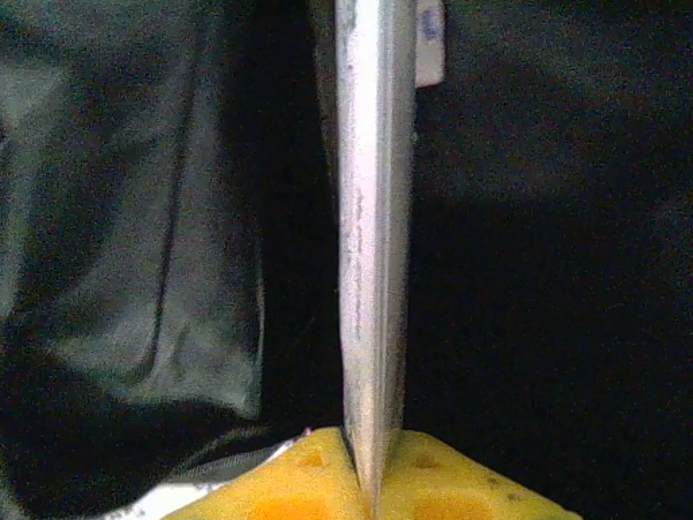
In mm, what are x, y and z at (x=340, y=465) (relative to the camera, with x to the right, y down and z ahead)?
(-1, 30, 78)

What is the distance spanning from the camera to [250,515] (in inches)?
2.66

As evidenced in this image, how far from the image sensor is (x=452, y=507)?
0.070 metres

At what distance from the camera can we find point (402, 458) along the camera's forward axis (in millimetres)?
80

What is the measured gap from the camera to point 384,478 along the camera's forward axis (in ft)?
0.240

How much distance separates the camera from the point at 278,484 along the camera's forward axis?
0.073 m

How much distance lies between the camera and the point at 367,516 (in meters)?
0.067

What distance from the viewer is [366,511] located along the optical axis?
67mm

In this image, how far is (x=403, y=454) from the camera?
3.20 inches

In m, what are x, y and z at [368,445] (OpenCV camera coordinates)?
(0.003, 0.027, 0.076)

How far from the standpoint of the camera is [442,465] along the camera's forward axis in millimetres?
77
